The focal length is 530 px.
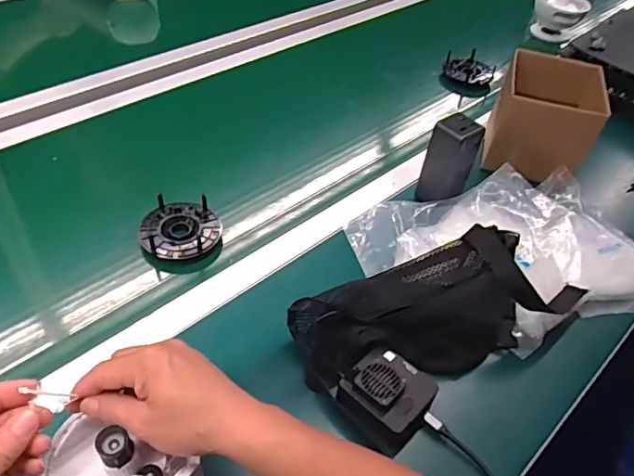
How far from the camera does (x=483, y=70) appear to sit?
3.284 ft

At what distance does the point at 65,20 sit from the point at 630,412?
150.7 cm

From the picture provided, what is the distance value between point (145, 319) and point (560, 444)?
847 mm

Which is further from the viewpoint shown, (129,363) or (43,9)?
(43,9)

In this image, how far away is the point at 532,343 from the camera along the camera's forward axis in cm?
60.1

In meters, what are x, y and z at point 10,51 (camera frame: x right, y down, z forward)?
(-0.800, -0.485, 1.373)

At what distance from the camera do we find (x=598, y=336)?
0.599 metres

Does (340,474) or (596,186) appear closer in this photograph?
(340,474)

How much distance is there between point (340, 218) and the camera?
749 millimetres

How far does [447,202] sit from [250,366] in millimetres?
351

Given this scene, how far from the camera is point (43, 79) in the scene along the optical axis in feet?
4.725

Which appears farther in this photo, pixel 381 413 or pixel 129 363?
pixel 381 413

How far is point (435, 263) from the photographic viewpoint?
23.34 inches

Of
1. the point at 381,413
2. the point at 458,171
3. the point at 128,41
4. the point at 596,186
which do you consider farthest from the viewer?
the point at 128,41

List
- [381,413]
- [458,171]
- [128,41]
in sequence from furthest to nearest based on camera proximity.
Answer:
[128,41], [458,171], [381,413]

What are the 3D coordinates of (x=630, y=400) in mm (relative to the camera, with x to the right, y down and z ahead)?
(497, 258, 839)

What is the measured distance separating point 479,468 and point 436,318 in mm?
152

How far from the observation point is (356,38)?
1186 mm

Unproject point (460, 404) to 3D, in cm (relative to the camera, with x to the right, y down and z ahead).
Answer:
(14.9, 17.4, 54.9)

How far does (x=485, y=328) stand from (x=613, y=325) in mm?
159

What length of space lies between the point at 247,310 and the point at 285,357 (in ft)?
0.267

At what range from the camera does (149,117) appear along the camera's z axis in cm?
102.5

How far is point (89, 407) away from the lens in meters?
0.388
